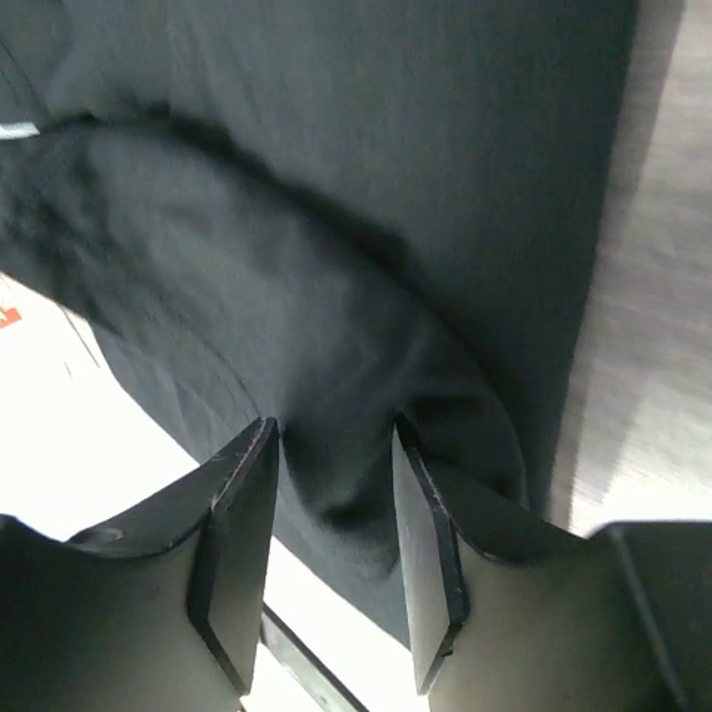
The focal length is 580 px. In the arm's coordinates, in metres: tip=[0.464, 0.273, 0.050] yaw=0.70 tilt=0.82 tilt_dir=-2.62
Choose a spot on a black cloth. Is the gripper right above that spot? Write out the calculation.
Black cloth: at (359, 163)
Spot straight below the gripper: (336, 423)
Offset right in the picture ~ -0.012 m (as if seen from straight overhead; perspective puts the point's pixel right of the landing spot)
Offset up in the picture ~ 0.060 m
Picture right, in the arm's axes = (cos(yaw), sin(yaw)) = (cos(0.70), sin(0.70)) = (0.765, 0.644)
Picture up, in the arm's axes = (-sin(yaw), cos(yaw)) = (-0.644, 0.765)
Move = offset right * picture right + offset up * picture up = -0.012 * (0.765, 0.644) + 0.060 * (-0.644, 0.765) = (-0.048, 0.038) m
New position = tip + move = (0.464, 0.273) + (-0.048, 0.038) = (0.416, 0.311) m
Distance to move = sqrt((-0.048)**2 + 0.038**2) = 0.061 m
Lined up (within 0.02 m)? 0.061 >= 0.02, so no
